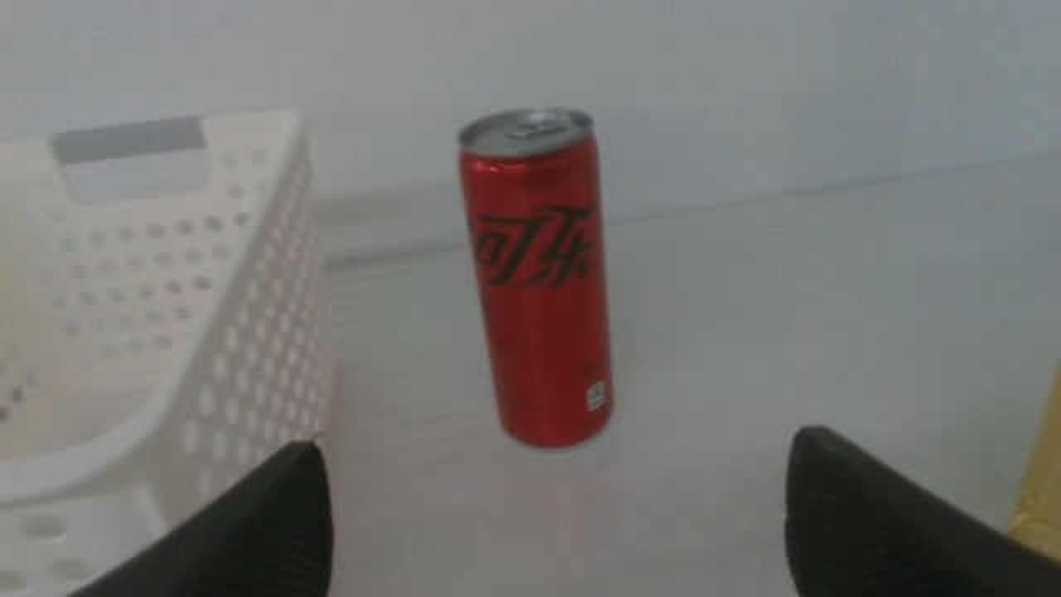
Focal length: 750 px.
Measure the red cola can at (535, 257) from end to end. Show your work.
True span ≈ 15.1 cm
Opposite edges: (525, 109), (548, 447)
Apparent span = √((548 - 525)² + (447 - 109)²) = 339 px
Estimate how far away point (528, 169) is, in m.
0.275
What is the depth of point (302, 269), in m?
0.336
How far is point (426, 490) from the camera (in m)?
0.342
